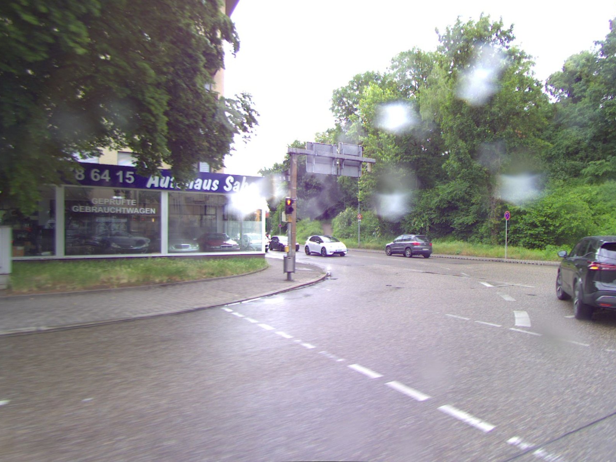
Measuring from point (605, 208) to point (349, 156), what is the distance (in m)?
19.8

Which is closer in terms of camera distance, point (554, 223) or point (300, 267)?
point (300, 267)

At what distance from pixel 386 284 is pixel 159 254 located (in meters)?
10.2

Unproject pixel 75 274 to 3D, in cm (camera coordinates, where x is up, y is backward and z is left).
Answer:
(-109, -1017, 602)

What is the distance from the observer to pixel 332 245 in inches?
1098

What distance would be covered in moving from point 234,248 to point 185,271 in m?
7.28

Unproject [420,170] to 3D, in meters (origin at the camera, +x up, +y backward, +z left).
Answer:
(6.64, -42.54, -12.84)

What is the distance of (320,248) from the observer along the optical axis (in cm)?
2820

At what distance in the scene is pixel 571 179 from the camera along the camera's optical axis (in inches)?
1362

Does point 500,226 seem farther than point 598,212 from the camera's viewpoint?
Yes

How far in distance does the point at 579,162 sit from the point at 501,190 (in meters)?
11.7

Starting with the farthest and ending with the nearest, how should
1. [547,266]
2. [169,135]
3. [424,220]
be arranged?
[424,220] > [547,266] > [169,135]

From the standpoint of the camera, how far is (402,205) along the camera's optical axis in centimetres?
4187

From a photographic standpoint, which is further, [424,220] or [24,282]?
[424,220]

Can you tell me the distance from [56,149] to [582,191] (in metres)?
33.1

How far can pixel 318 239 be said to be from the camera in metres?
28.8

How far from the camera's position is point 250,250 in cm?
2002

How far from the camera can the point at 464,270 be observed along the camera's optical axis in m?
16.1

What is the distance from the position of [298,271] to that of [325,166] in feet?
35.0

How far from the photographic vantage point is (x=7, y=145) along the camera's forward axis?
35.8 ft

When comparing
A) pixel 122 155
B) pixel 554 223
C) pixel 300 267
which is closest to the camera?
pixel 300 267

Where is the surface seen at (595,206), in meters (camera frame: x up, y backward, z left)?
(1.76, -27.32, -21.48)

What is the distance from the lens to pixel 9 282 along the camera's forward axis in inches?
367
